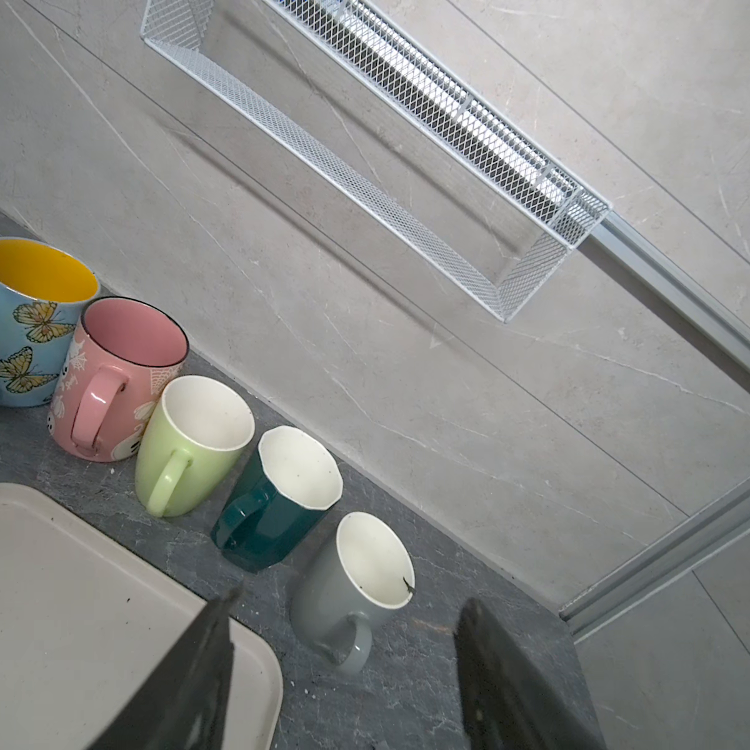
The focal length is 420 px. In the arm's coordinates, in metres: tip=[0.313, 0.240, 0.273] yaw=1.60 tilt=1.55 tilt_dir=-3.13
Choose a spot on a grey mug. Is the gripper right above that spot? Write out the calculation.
Grey mug: pixel (352, 585)
Going straight down, the gripper lands: below the image
Offset right in the image ≈ 0.107 m
Offset up in the image ≈ 0.155 m
Image right, in the arm's axes = (cos(yaw), sin(yaw)) = (cos(1.60), sin(1.60)) = (-0.029, 1.000)
Image up, in the arm's axes = (-sin(yaw), cos(yaw)) = (-1.000, -0.029)
Move = offset right × image right + offset up × image up = 0.107 × (-0.029, 1.000) + 0.155 × (-1.000, -0.029) = (-0.158, 0.103) m
Goal = tip + move = (0.313, 0.240) + (-0.158, 0.103) = (0.155, 0.343) m
Length of the move = √((-0.158)² + 0.103²) = 0.189 m
Lined up (within 0.02 m)? 0.189 ≥ 0.02, so no
